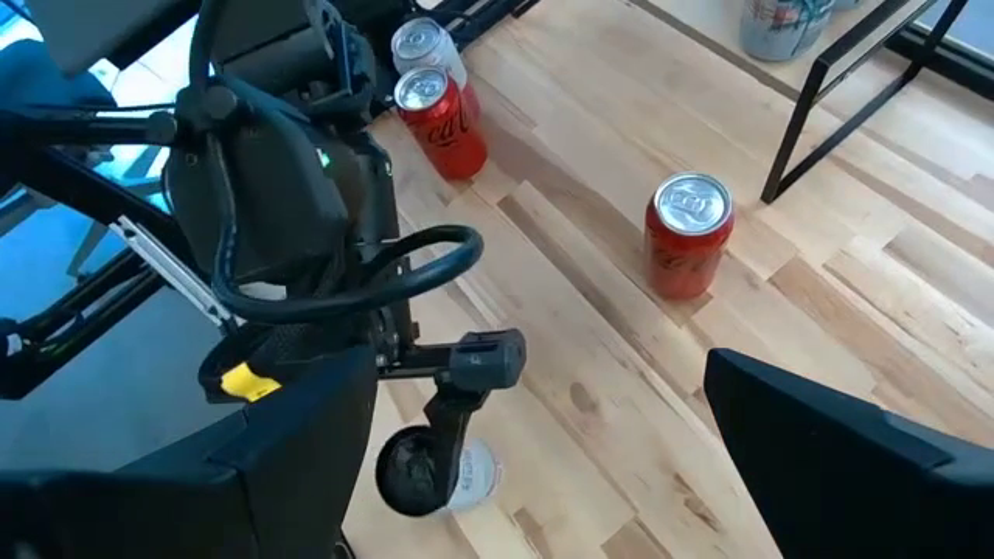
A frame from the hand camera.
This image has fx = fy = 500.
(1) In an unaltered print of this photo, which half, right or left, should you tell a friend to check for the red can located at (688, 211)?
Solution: Right.
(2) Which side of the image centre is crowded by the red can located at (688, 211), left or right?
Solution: Right.
